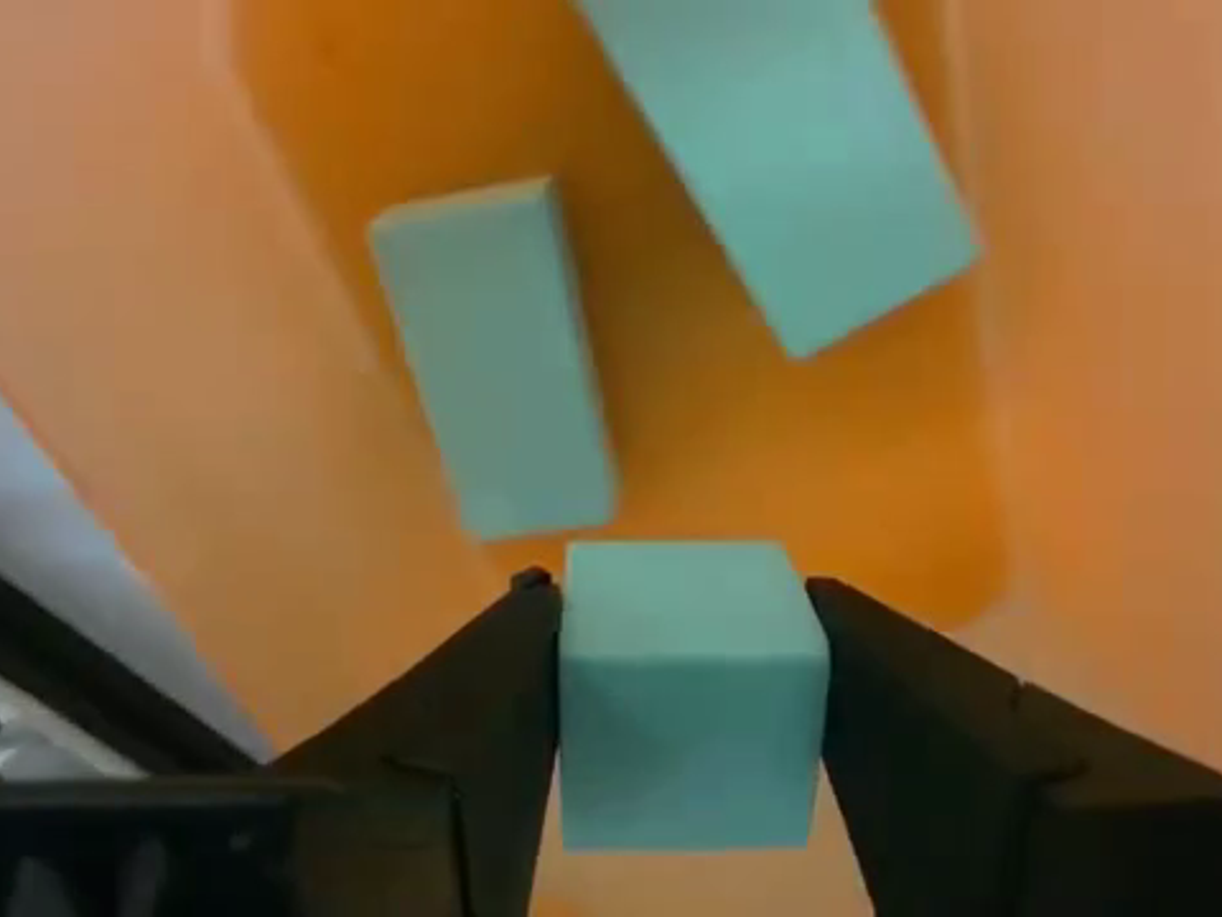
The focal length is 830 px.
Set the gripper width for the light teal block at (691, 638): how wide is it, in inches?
1.1
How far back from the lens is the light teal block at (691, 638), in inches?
3.5
